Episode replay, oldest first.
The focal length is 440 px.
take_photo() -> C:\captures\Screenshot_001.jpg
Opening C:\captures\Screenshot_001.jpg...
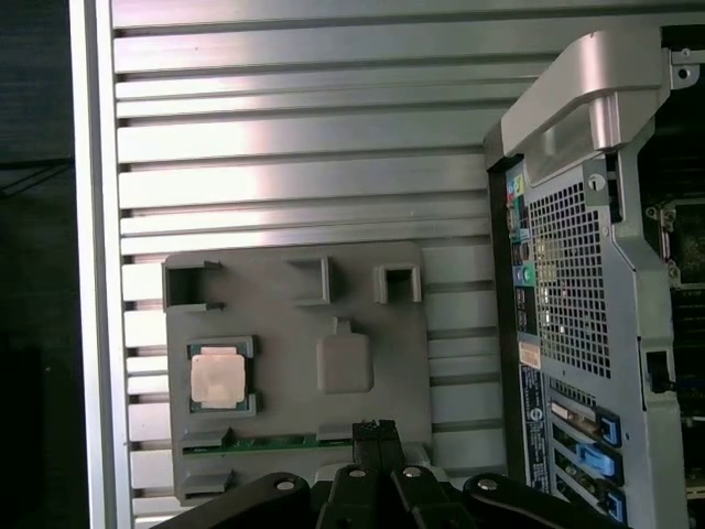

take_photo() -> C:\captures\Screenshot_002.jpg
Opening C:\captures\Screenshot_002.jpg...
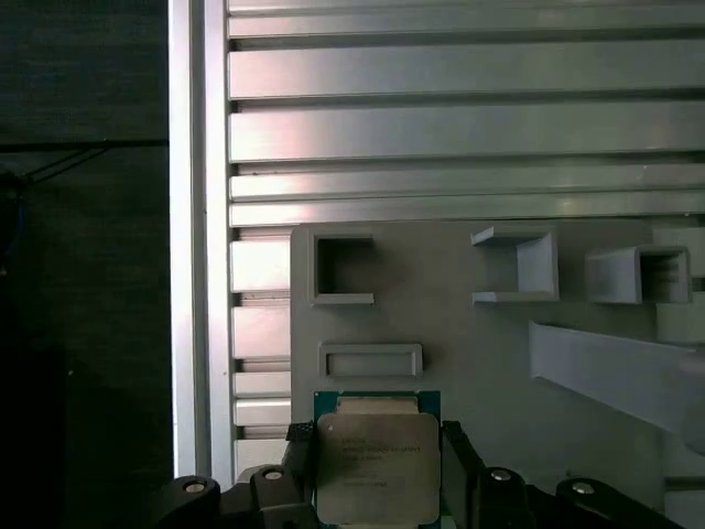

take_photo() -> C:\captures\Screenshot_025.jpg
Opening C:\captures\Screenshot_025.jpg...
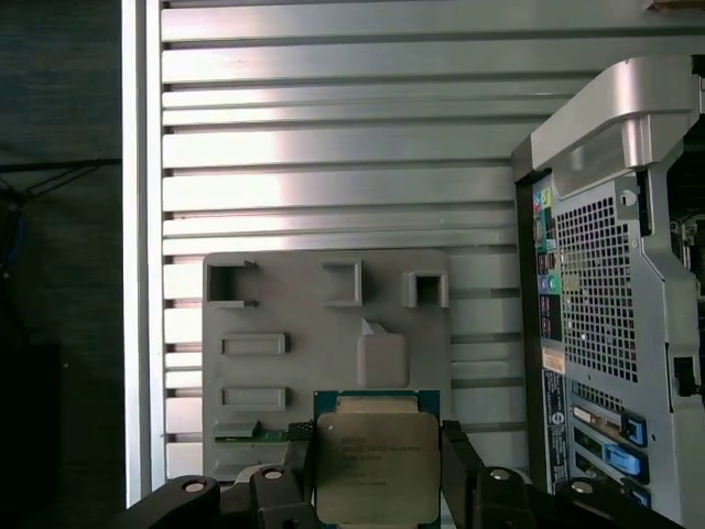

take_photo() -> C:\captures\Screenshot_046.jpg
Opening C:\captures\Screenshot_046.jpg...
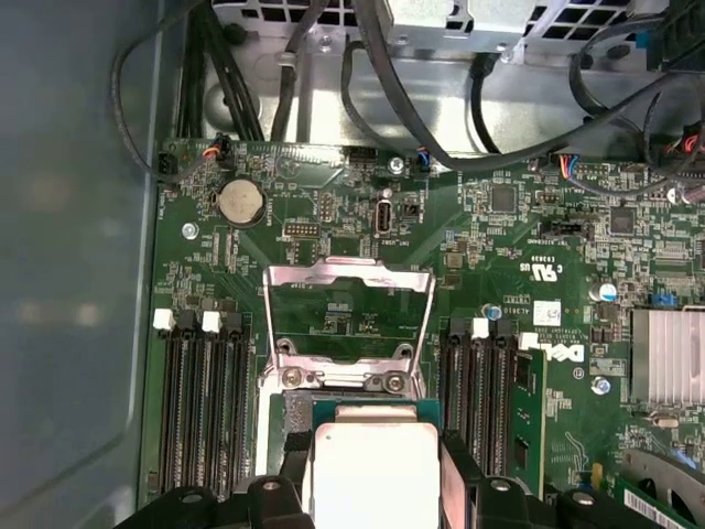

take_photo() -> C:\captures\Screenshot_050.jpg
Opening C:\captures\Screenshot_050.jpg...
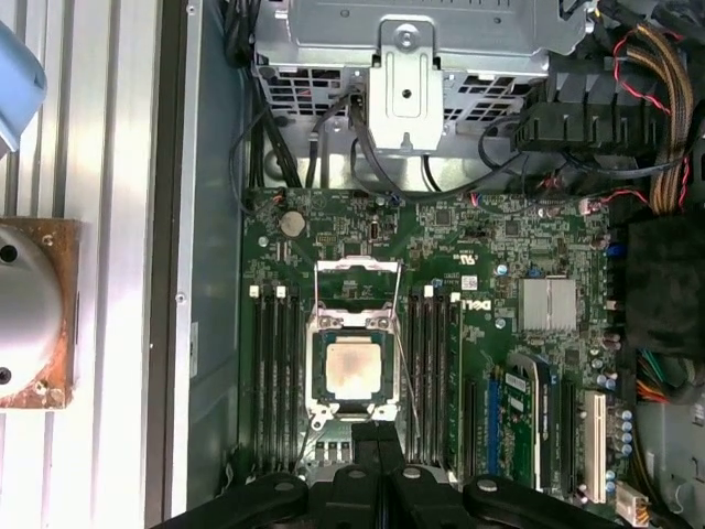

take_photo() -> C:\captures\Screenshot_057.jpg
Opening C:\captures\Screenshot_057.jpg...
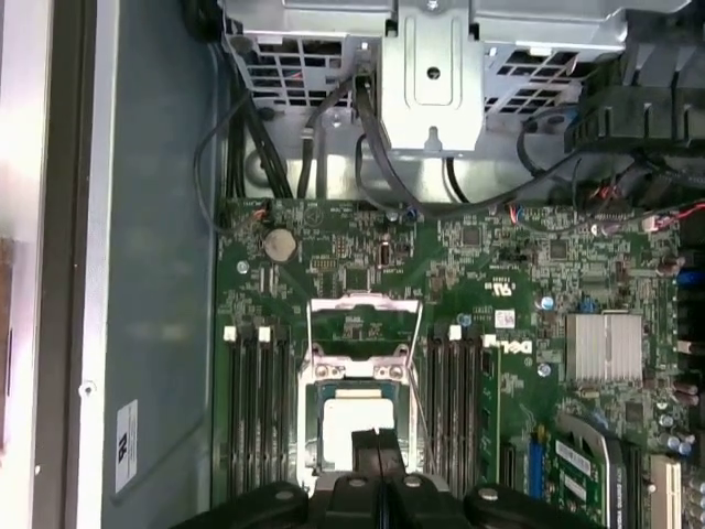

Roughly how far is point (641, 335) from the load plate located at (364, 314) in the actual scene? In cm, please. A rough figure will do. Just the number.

18

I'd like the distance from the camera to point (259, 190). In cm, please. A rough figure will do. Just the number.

29

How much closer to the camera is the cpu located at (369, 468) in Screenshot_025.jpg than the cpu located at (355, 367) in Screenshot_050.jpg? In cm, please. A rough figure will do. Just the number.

20

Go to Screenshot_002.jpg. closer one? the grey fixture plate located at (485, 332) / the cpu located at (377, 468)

cpu

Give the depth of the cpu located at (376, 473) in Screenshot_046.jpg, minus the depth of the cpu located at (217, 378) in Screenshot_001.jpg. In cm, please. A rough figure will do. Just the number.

-21

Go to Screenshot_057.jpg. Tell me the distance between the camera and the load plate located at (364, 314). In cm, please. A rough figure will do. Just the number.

28

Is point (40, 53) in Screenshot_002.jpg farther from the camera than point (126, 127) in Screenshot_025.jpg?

yes

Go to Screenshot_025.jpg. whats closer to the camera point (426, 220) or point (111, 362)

point (426, 220)

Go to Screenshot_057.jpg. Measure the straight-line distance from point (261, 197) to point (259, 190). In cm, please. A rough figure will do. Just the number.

2

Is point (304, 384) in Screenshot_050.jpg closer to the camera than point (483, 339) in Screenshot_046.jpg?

no

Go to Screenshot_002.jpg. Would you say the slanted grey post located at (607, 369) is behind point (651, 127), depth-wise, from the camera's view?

no

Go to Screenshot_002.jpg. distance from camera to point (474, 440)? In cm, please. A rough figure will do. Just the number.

26

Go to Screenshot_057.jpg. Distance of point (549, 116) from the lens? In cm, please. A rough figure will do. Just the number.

30

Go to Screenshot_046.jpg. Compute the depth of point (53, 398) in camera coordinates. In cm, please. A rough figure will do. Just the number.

14

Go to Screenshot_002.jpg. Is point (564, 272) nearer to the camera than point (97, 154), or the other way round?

point (564, 272)

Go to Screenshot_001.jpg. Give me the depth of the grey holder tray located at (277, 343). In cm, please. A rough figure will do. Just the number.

37

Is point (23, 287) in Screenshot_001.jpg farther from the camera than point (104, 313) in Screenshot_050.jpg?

yes

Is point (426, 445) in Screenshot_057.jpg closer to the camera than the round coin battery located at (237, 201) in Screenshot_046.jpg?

no

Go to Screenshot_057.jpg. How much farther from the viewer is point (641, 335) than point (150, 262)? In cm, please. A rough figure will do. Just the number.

10

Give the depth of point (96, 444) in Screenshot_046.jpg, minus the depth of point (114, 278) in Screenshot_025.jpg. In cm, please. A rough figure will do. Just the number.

-107

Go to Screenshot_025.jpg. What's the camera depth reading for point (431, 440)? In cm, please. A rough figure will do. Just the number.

15

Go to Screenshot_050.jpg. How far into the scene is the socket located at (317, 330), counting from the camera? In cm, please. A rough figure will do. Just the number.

35

